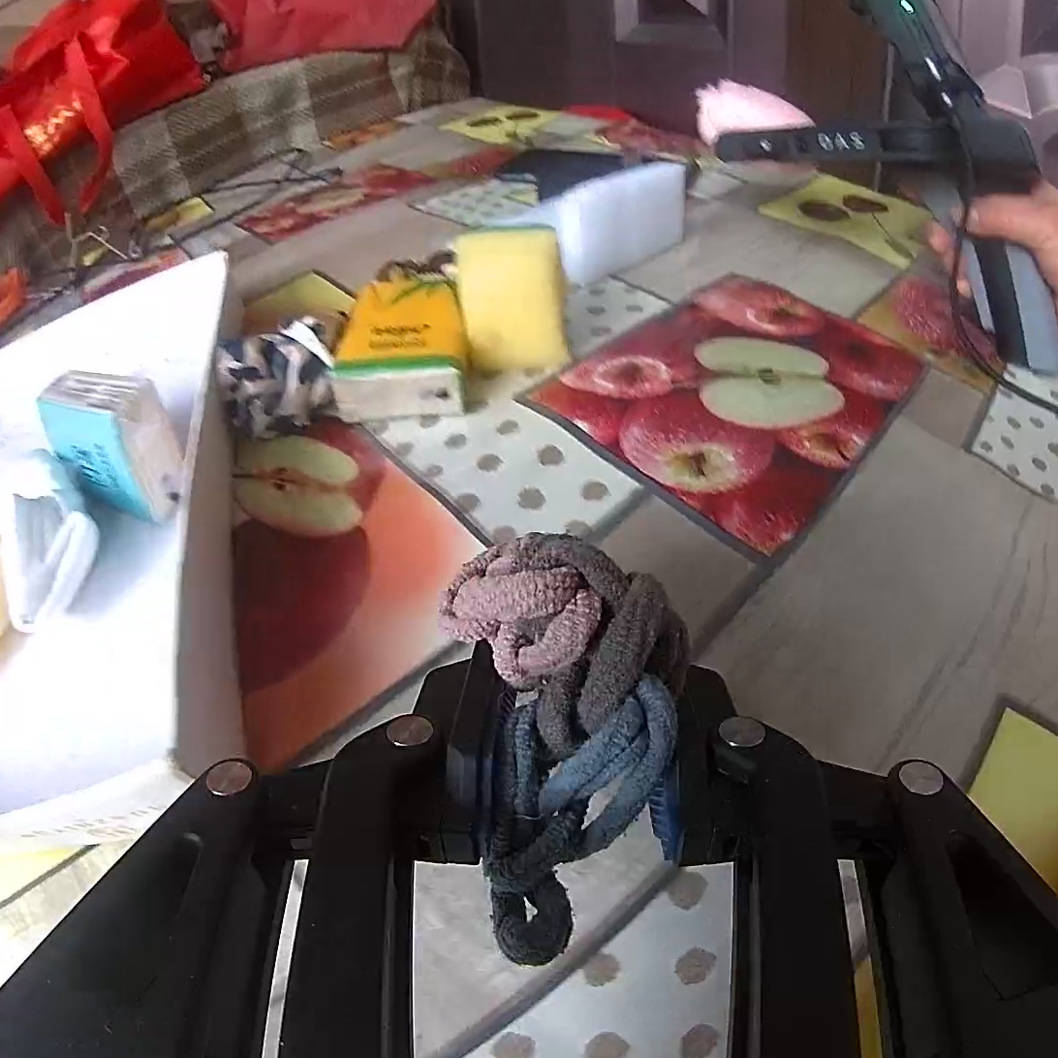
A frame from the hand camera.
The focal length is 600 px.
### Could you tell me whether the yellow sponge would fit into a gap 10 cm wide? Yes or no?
yes

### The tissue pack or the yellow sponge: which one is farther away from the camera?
the yellow sponge

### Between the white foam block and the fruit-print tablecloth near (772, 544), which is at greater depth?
the white foam block

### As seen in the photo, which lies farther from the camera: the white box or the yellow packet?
the yellow packet

